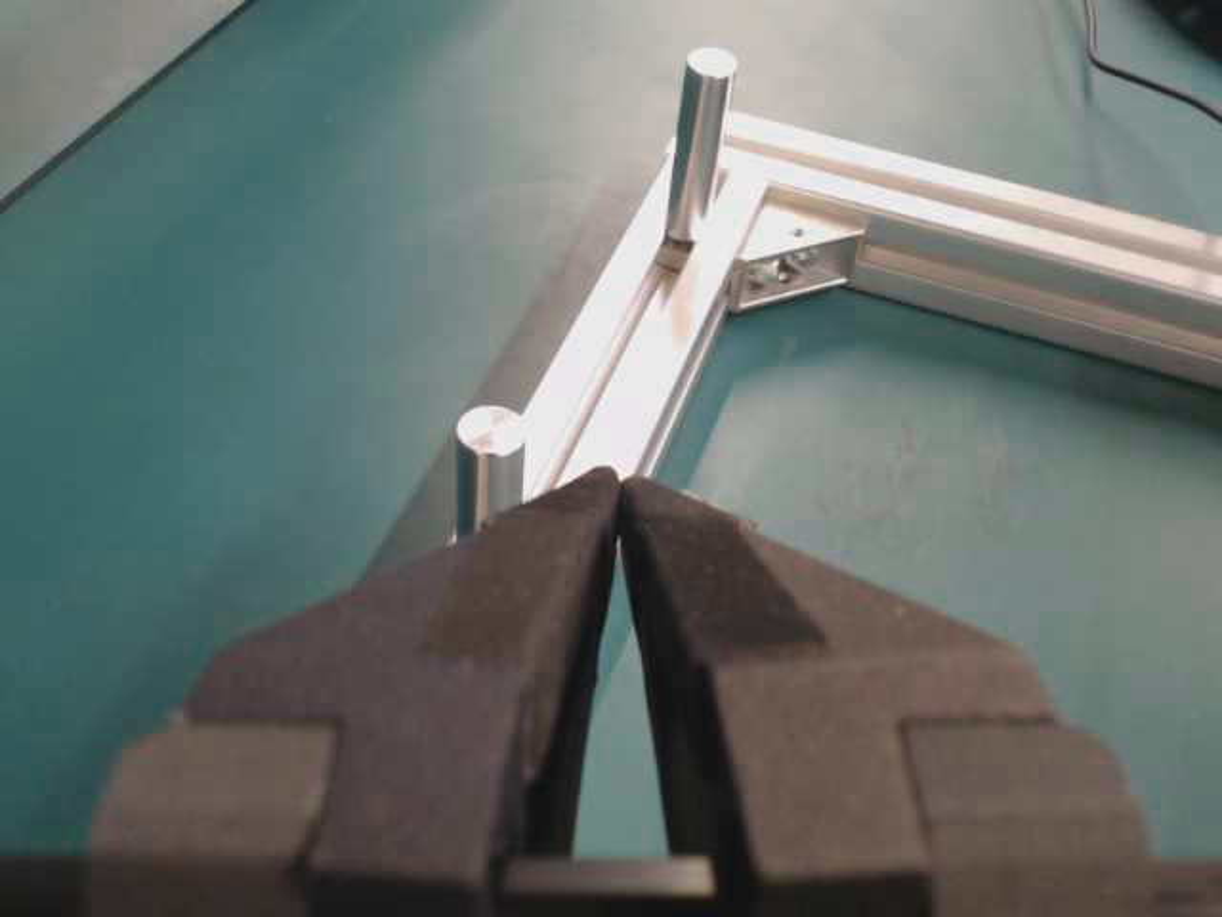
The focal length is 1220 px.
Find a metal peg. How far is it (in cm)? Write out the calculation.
Position in the image: (489, 434)
Edge pixels: (457, 470), (524, 470)
Size in the image = 524 - 457 = 67 px
Actual size: about 1.1 cm
Distance = focal length * actual size / size in the image = 1220 * 1.1 / 67 = 20.0 cm
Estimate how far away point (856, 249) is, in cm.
36.7
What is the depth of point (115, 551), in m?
0.291
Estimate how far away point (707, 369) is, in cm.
34.6
